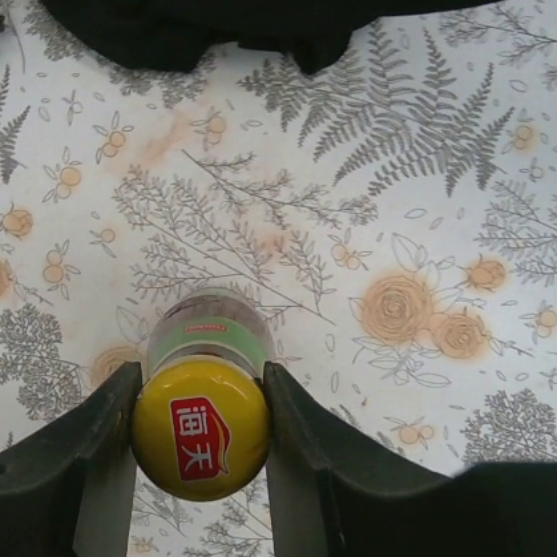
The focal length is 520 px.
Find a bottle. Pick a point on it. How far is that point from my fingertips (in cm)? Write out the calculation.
Where the fingertips would meet: at (203, 375), depth: about 14.9 cm
Bottle: at (200, 435), depth: about 11.9 cm
Ahead = object depth - fingertip depth = 11.9 - 14.9 = -3.0 cm
Right of the fingertips: about 0.0 cm
Down from the fingertips: about 1.0 cm
Straight-line distance = sqrt(ahead^2 + right^2 + down^2) = sqrt((-3.0)^2 + 0.0^2 + 1.0^2) = 3.2 cm
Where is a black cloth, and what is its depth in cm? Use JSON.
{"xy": [146, 25], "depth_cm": 28.8}
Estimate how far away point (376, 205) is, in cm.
30.8
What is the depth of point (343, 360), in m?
0.316
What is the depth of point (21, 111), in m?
0.318
